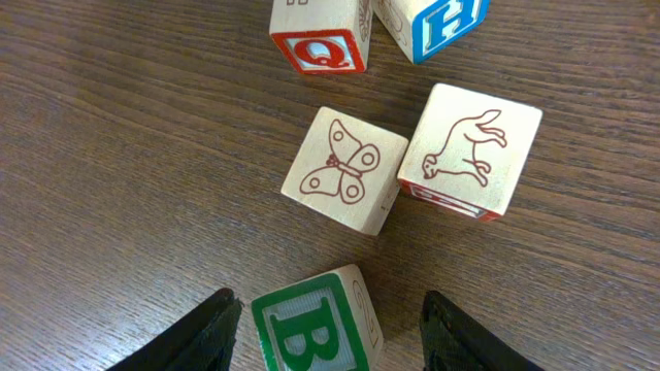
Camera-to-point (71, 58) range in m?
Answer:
0.186
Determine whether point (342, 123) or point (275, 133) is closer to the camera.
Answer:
point (342, 123)
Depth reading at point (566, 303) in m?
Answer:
0.105
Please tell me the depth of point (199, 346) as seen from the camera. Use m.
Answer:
0.069
